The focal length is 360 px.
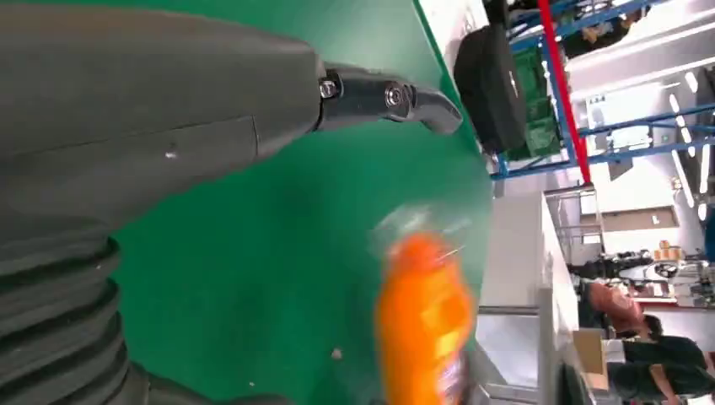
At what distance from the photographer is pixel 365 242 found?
435mm

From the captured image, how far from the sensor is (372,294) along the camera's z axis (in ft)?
1.398

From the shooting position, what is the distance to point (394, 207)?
0.504 meters

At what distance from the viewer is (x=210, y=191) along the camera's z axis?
0.904 ft
